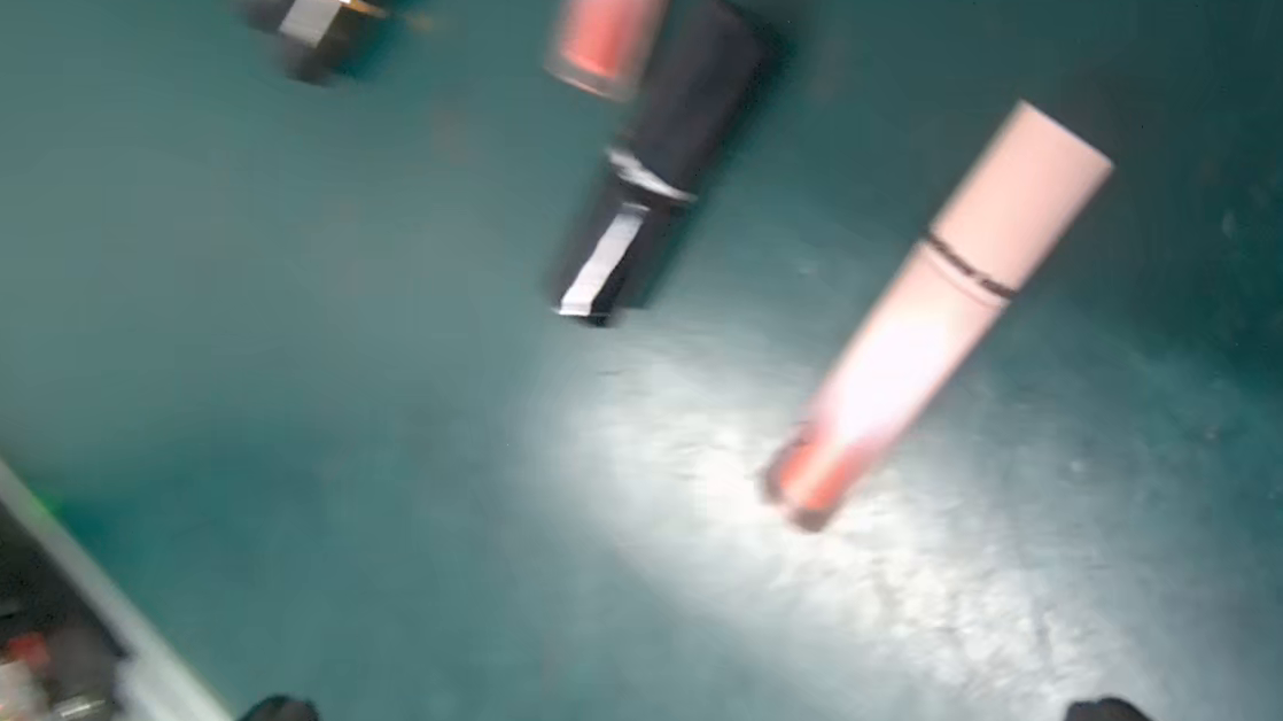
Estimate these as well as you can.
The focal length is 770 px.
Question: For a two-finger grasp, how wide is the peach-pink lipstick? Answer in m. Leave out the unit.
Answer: 0.020

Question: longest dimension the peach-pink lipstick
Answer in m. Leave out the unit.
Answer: 0.096

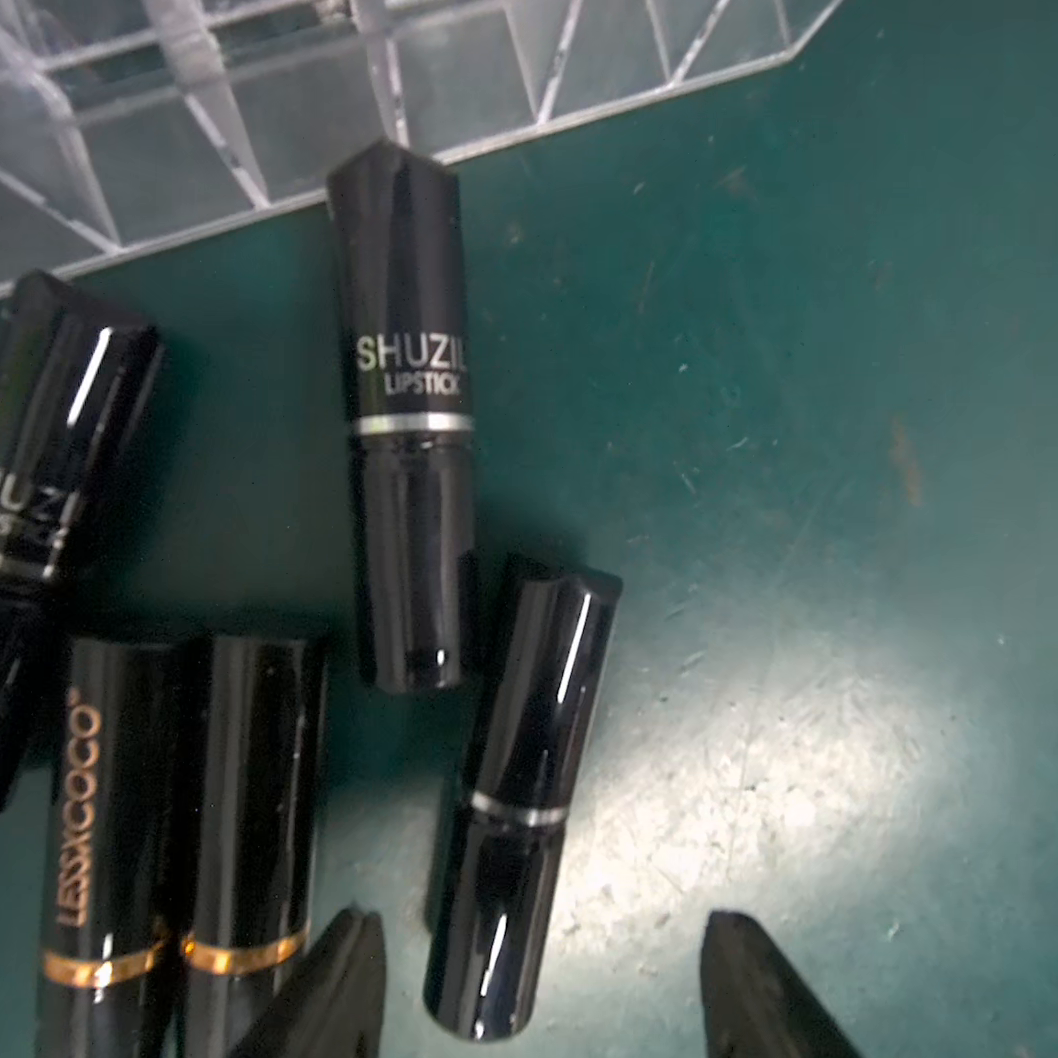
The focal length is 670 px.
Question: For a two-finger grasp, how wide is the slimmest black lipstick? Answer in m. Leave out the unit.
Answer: 0.018

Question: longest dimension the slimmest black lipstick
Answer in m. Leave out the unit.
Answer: 0.075

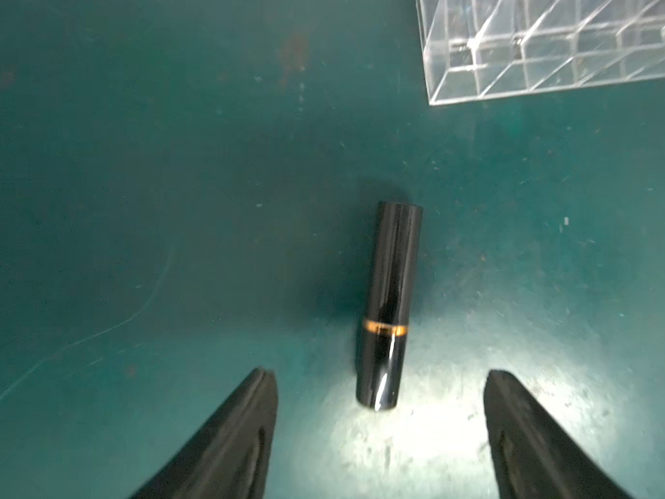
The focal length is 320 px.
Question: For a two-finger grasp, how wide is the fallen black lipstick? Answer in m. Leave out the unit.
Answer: 0.017

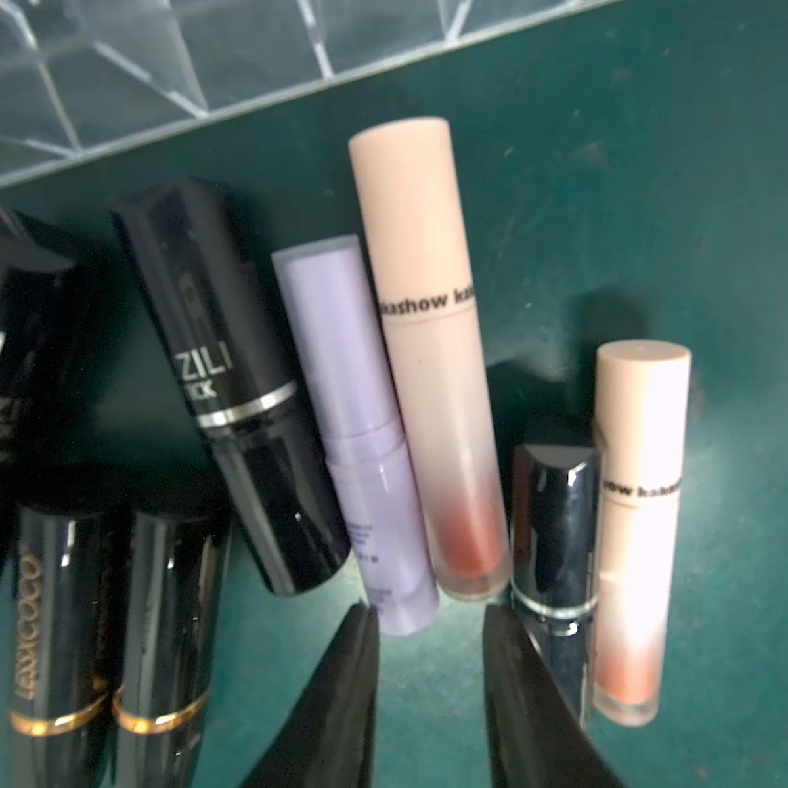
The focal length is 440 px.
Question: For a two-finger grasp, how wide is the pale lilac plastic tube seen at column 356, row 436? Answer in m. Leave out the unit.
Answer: 0.016

